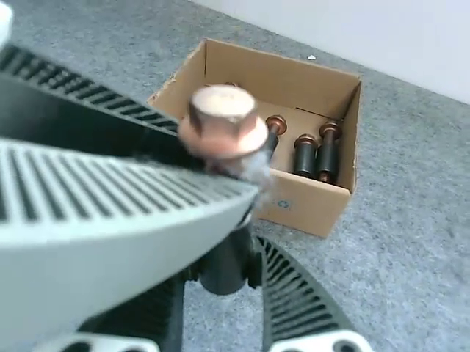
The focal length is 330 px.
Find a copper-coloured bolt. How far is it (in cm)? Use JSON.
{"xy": [224, 127], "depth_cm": 7.1}
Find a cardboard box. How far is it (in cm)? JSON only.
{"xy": [309, 93], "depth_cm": 32.5}
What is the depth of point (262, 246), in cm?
11.6
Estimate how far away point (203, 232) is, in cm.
6.5
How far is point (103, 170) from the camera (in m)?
0.060
